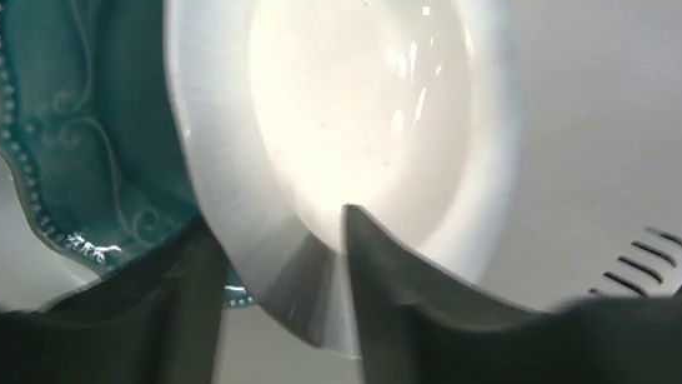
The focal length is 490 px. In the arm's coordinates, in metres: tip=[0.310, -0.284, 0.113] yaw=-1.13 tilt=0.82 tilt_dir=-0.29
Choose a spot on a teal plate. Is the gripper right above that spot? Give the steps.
Teal plate: pixel (69, 5)
Going straight down, the gripper lands at: (286, 213)
Gap right in the image ~ -0.044 m
Gap up in the image ~ 0.061 m
Image right, in the arm's axes = (cos(yaw), sin(yaw)) = (cos(-1.13), sin(-1.13)) = (0.427, -0.904)
Image up, in the arm's axes = (-sin(yaw), cos(yaw)) = (0.904, 0.427)
Move = gap right * image right + gap up * image up = -0.044 * (0.427, -0.904) + 0.061 * (0.904, 0.427) = (0.036, 0.066) m
New position = tip + move = (0.310, -0.284) + (0.036, 0.066) = (0.346, -0.218) m
Length of the move = sqrt(0.036**2 + 0.066**2) = 0.075 m
Lined up (within 0.02 m)? 0.075 >= 0.02, so no
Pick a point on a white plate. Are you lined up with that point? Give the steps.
White plate: pixel (341, 68)
Going straight down, the gripper lands at: (286, 213)
Gap right in the image ~ 0.046 m
Gap up in the image ~ 0.038 m
Image right, in the arm's axes = (cos(yaw), sin(yaw)) = (cos(-1.13), sin(-1.13)) = (0.427, -0.904)
Image up, in the arm's axes = (-sin(yaw), cos(yaw)) = (0.904, 0.427)
Move = gap right * image right + gap up * image up = 0.046 * (0.427, -0.904) + 0.038 * (0.904, 0.427) = (0.054, -0.025) m
New position = tip + move = (0.310, -0.284) + (0.054, -0.025) = (0.364, -0.309) m
Length of the move = sqrt(0.054**2 + (-0.025)**2) = 0.060 m
Lined up (within 0.02 m)? 0.060 >= 0.02, so no
